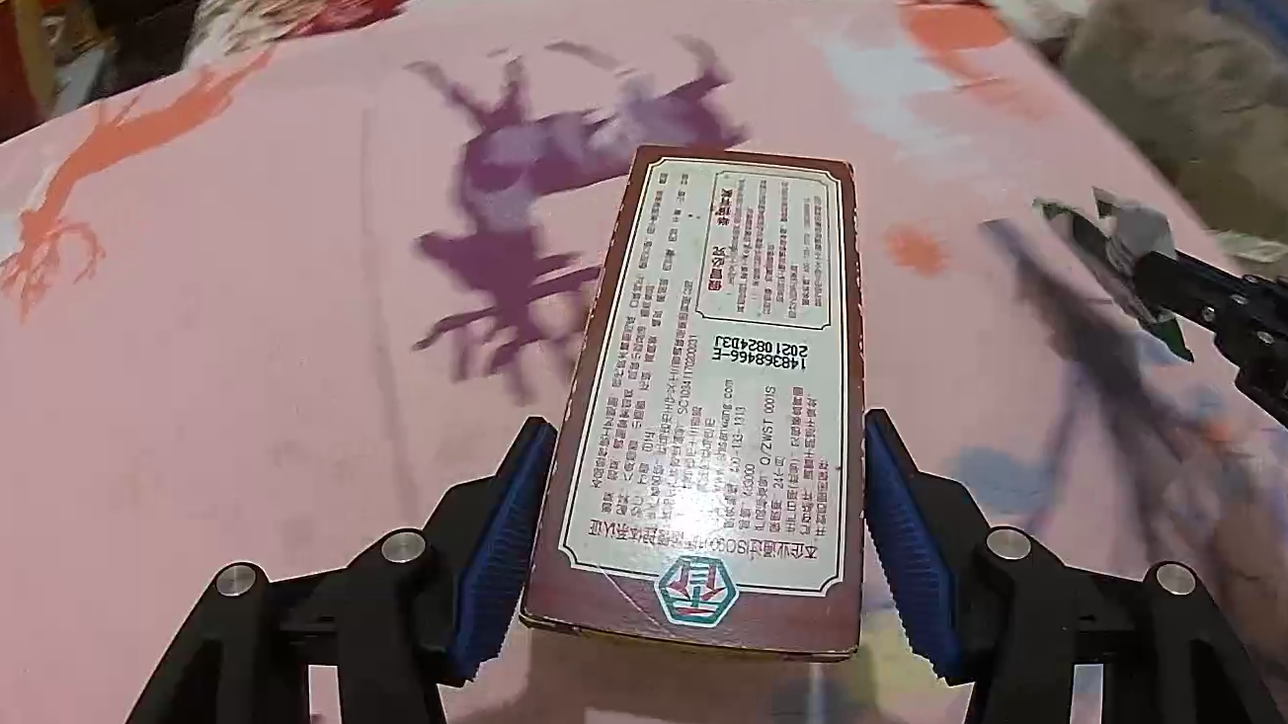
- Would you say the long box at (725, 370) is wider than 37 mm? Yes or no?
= yes
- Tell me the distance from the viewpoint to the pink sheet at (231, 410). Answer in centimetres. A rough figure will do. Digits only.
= 16
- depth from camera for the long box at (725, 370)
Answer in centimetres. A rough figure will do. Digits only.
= 12
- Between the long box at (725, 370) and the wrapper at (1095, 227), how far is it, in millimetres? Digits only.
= 170
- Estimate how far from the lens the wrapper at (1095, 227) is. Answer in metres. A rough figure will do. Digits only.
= 0.20
